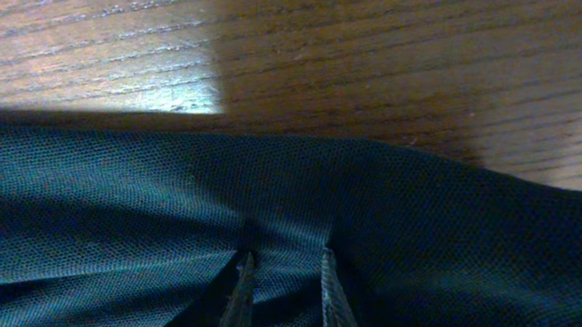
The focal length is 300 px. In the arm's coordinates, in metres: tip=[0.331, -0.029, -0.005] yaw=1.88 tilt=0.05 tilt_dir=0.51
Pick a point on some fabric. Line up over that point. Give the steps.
Fabric: at (134, 208)
Where the gripper would land: (287, 270)
Offset right in the picture ≈ -0.044 m
Offset up in the picture ≈ 0.023 m
Picture right, in the arm's axes = (cos(yaw), sin(yaw)) = (cos(1.88), sin(1.88)) = (-0.304, 0.953)
Picture up, in the arm's axes = (-sin(yaw), cos(yaw)) = (-0.953, -0.304)
Move = offset right × picture right + offset up × picture up = -0.044 × (-0.304, 0.953) + 0.023 × (-0.953, -0.304) = (-0.009, -0.049) m
Target = tip + move = (0.331, -0.029) + (-0.009, -0.049) = (0.322, -0.078) m
Length of the move = √((-0.009)² + (-0.049)²) = 0.050 m
Lined up to begin with (within 0.02 m)? 0.050 ≥ 0.02, so no
